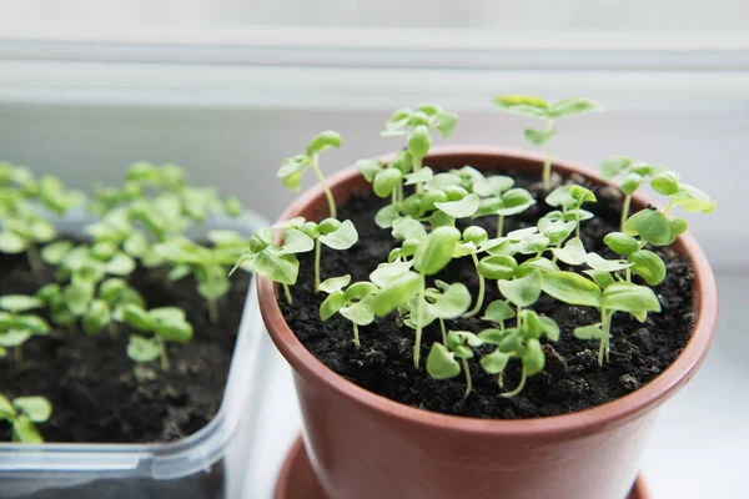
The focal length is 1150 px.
Depth estimate for the pot rim seen at (503, 427), please. [inches]
Approximately 10.9 inches.

How far would I have to move to get from the green leaf seen at (574, 107) to the pot rim seen at (503, 427) in a straight line in inches?
roughly 4.1 inches

Is the green seedling seen at (416, 280) farther from the camera than the green leaf seen at (574, 107)?
No

